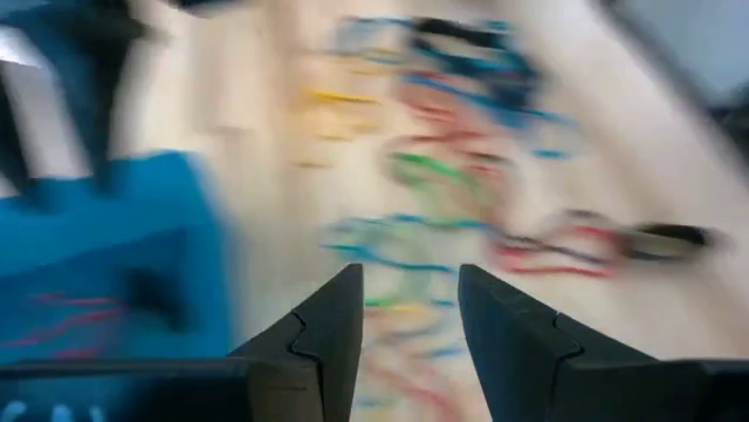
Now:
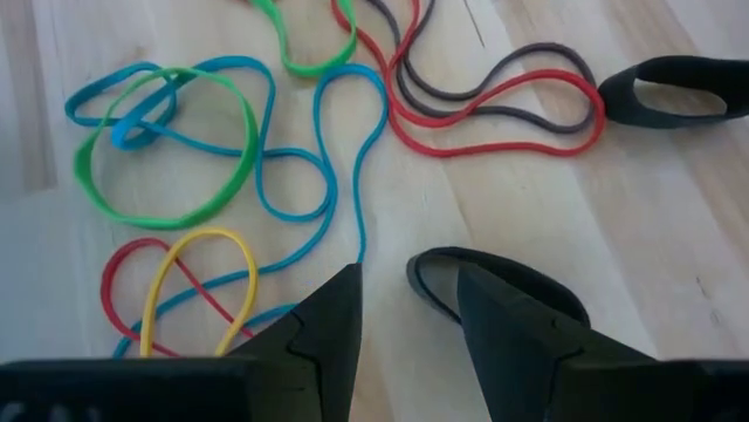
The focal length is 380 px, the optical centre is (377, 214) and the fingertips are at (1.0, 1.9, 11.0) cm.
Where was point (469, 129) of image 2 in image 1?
[537, 258]
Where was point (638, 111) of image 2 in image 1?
[638, 253]
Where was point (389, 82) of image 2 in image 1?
[494, 233]
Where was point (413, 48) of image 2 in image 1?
[506, 213]
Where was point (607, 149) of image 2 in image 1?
[623, 273]
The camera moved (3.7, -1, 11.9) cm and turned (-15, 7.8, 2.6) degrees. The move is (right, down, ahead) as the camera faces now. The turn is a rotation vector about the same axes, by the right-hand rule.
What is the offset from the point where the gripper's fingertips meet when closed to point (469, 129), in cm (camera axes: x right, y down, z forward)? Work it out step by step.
Same point in image 1: (537, 258)
Lens distortion: small, but the shift is too small to rely on once the turn is undone
Depth by eye ≈ 14.2 cm
Right of the camera = (x - centre x) · depth / focal length = (469 - 377) · 14.2 / 380 = 3.4 cm
Down from the camera = (y - centre y) · depth / focal length = (129 - 214) · 14.2 / 380 = -3.2 cm
Offset = (right, down, depth) - fingertips = (3.4, -3.2, 14.2) - (1.0, 1.9, 11.0) = (2.4, -5.1, 3.2) cm
Between the fingers? no
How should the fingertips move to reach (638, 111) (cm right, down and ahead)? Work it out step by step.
Same point in image 1: (638, 253)
Lens distortion: small
With the camera's turn undone = (638, 253) rotated by (15, -7.8, -2.6) degrees = (569, 144)
Shift in x = 569 - 638 = -69 px
Pixels from centre = 569 - 377 = 192 px
Depth = (focal length · move right - pixels from centre · move ahead) / shift = (380 · 3.7 - 192 · 11.9) / (-69) = (1406 - 2284.8) / (-69) = -878.8 / (-69) = 12.7 cm
Right of the camera = (x - centre x) · depth / focal length = (638 - 377) · 12.7 / 380 = 8.7 cm
Down from the camera = (y - centre y) · depth / focal length = (111 - 214) · 12.7 / 380 = -3.4 cm
Offset = (right, down, depth) - fingertips = (8.7, -3.4, 12.7) - (1.0, 1.9, 11.0) = (7.7, -5.3, 1.7) cm
Between the fingers? no
